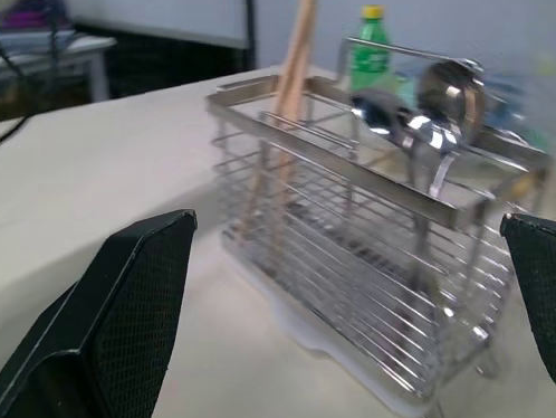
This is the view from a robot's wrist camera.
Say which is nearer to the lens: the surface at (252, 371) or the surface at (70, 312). the surface at (70, 312)
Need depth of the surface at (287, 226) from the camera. 289 mm
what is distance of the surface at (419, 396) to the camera 251 mm
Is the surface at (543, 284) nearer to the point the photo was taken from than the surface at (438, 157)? yep
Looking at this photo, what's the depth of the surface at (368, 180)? 201 mm
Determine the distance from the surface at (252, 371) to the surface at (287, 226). 96 mm
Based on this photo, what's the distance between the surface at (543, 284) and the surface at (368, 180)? 120 mm
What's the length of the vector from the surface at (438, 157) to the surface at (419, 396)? 138 mm
